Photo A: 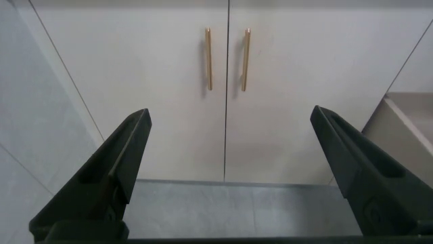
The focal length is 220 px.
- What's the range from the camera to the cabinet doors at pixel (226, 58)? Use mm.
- Somewhere near 515 mm.
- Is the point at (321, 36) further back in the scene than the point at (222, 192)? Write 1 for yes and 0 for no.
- 0
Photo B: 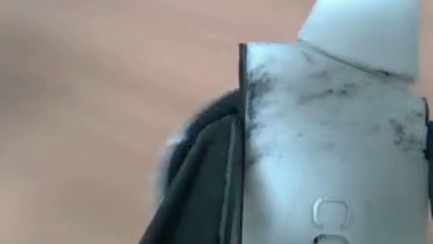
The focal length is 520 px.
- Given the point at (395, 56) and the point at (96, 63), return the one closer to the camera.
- The point at (395, 56) is closer to the camera.
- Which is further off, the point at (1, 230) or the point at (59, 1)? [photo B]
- That's the point at (59, 1).
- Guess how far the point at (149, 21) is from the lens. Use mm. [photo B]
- About 746 mm from the camera.
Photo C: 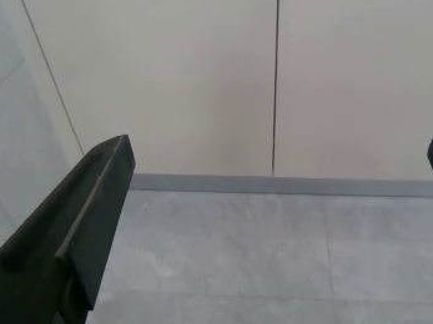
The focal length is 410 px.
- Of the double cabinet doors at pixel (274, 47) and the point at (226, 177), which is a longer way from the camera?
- The point at (226, 177), I'd say.
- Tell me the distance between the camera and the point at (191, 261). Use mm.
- The camera is 910 mm from the point at (191, 261).
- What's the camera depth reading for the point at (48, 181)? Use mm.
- Close to 851 mm.
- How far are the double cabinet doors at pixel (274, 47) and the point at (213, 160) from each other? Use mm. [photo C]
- They're about 301 mm apart.
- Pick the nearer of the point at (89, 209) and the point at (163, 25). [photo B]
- The point at (89, 209) is the nearer one.
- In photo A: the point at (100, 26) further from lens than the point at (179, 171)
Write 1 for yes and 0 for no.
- 0
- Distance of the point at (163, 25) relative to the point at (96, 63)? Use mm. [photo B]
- 103 mm or so.
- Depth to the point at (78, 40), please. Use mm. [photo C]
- It's 724 mm away.
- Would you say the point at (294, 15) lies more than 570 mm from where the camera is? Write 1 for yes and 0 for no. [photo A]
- 0
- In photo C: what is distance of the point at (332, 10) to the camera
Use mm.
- 633 mm or so.
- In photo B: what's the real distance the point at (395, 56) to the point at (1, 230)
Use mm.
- Roughly 533 mm.
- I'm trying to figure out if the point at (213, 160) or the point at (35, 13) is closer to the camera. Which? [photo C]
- The point at (35, 13), by the look of it.
